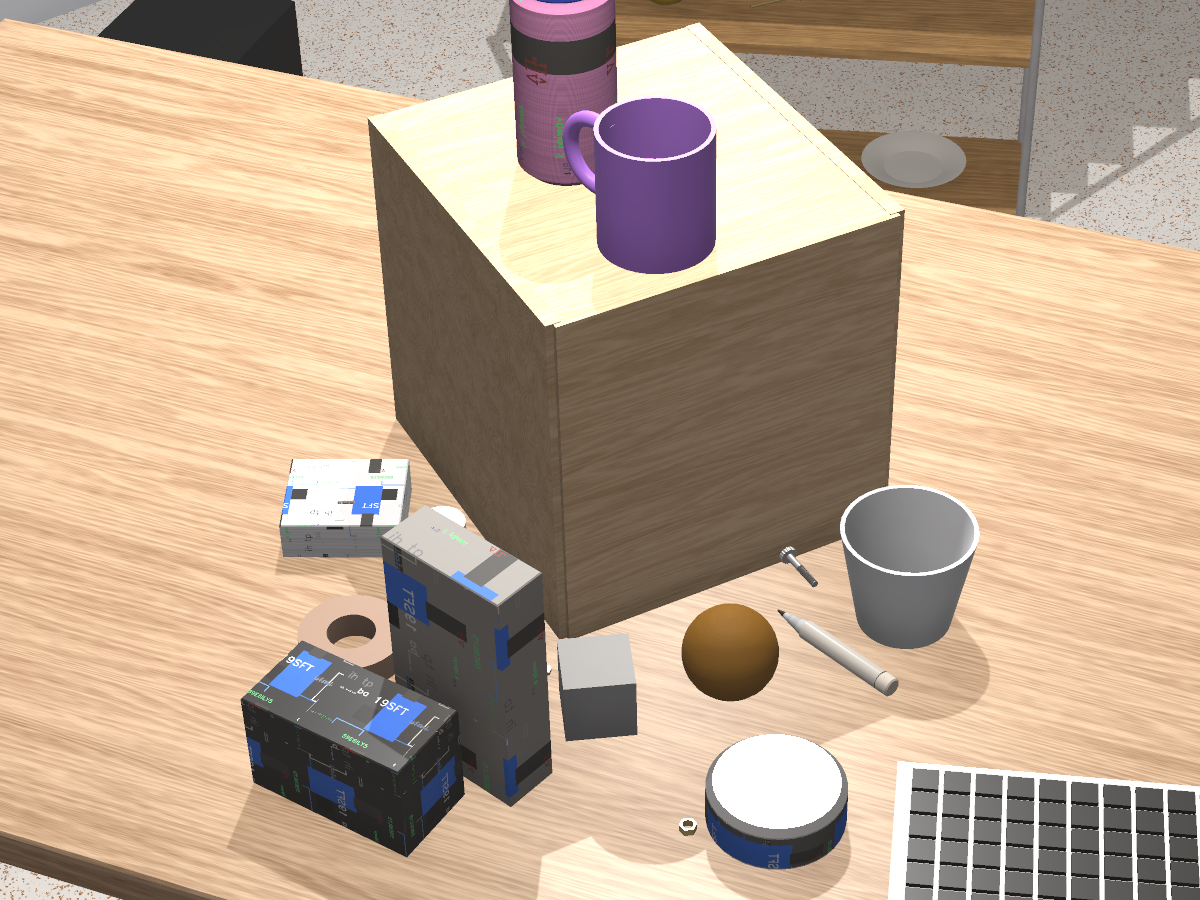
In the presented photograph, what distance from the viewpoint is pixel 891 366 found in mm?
1692

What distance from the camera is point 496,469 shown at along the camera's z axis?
1705 mm

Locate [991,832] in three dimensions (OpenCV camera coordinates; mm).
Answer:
(231, 226, 1536)

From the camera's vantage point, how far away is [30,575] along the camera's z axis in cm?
175.9

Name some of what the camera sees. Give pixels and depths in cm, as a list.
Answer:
- marker [843, 654]: 166.3 cm
- cube [597, 687]: 159.9 cm

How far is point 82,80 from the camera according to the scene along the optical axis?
7.400ft

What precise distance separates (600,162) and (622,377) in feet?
0.435

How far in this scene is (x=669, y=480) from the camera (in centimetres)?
165.5

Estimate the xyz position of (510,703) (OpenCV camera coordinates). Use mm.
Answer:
(-53, 149, 1532)

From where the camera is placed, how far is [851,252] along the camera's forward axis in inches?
63.60

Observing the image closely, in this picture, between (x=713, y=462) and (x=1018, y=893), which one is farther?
(x=713, y=462)

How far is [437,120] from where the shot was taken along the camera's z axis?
1716mm

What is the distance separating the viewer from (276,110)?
7.251 ft

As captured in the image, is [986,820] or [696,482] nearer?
[986,820]

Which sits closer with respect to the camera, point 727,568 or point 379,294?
point 727,568

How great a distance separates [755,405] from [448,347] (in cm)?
21.2

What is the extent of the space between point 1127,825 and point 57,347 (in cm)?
88.5

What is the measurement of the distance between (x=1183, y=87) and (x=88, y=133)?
2.204 m
